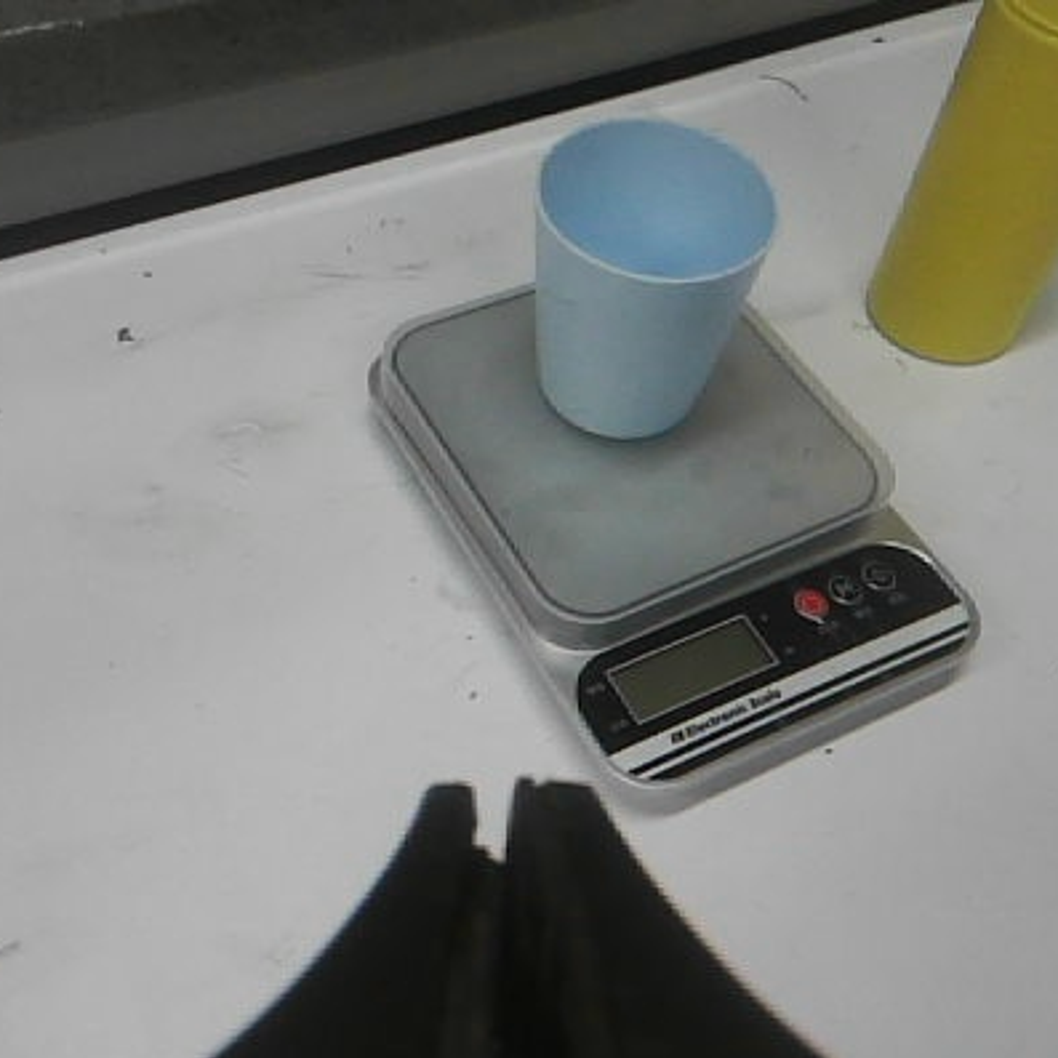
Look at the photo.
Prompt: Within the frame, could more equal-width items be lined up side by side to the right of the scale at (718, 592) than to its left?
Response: no

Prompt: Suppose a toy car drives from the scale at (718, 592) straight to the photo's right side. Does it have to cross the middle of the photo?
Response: no

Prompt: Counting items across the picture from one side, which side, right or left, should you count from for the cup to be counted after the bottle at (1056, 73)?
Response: right

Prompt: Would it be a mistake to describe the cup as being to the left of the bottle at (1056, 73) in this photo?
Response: no

